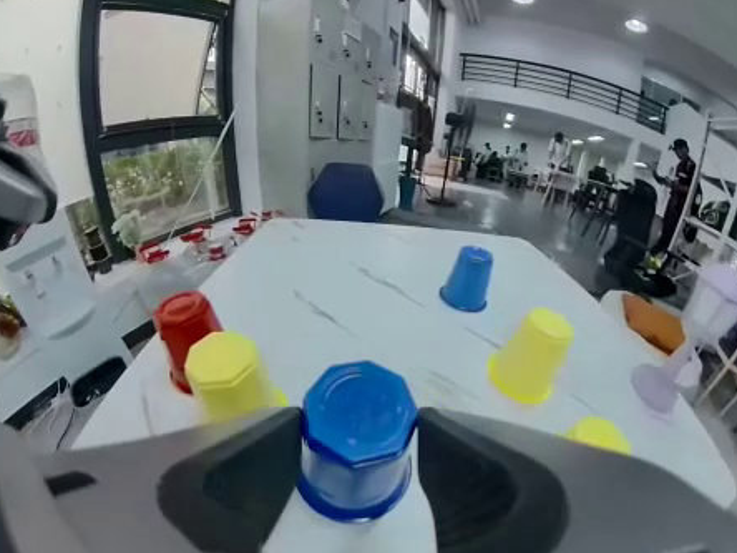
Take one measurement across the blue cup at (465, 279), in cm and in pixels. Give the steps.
Actual span ≈ 8.6 cm
Edge pixels: (461, 308), (472, 246)
Span in the image = √((472 − 461)² + (308 − 246)²) = 63 px
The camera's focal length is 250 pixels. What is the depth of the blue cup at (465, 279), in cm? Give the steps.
Distance = focal length × actual span ÷ span in the image = 250 × 8.6 ÷ 63 = 34.1 cm
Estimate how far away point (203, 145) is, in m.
1.50
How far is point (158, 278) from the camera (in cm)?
99.9
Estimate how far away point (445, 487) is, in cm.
8.0
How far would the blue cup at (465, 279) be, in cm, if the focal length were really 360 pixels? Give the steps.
Distance = focal length × actual span ÷ span in the image = 360 × 8.6 ÷ 63 = 49.1 cm
